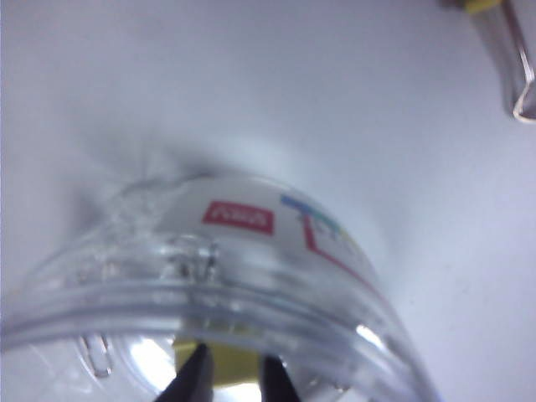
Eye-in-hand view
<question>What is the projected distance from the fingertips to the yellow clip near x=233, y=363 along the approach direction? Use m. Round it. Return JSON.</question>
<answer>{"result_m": 0.01}</answer>
